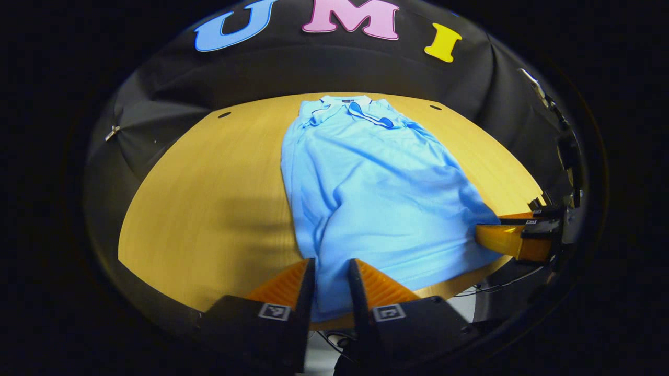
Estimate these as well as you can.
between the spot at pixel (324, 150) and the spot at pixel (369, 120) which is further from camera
the spot at pixel (369, 120)
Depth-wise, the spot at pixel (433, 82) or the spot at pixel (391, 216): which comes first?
the spot at pixel (391, 216)
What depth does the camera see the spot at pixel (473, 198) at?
17.2 cm
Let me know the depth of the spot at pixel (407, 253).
14.4 cm
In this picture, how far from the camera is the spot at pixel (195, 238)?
15.1 cm
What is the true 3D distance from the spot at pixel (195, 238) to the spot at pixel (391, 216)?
24.4 cm
